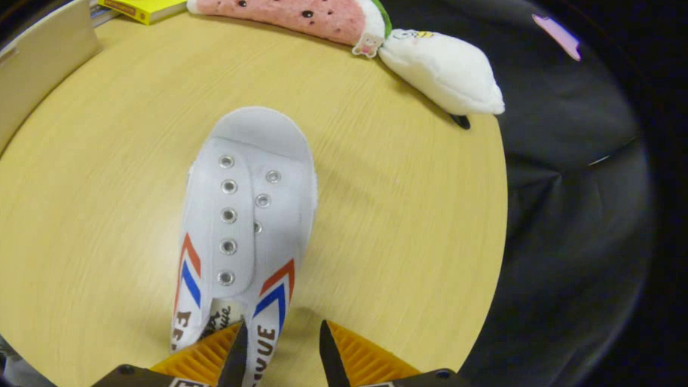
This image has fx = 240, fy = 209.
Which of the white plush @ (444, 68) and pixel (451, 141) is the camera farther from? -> Pixel (451, 141)
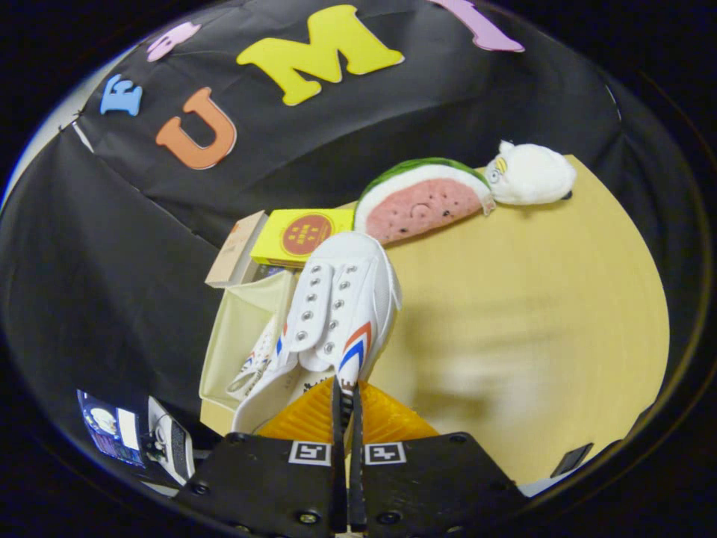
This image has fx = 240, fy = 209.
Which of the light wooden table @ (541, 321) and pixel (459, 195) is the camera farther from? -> Pixel (459, 195)
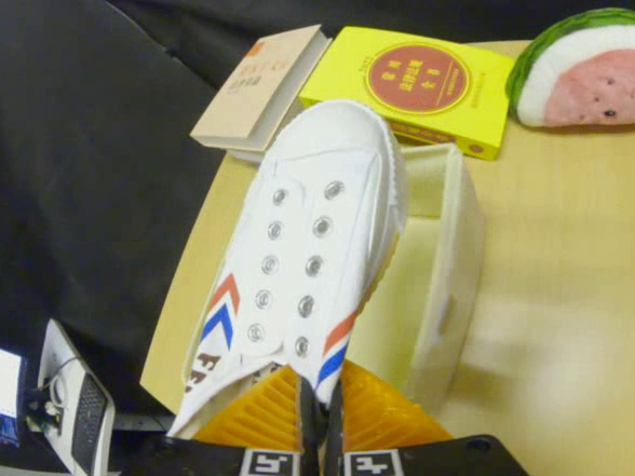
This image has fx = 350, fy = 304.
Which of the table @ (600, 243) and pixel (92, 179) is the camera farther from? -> Pixel (92, 179)
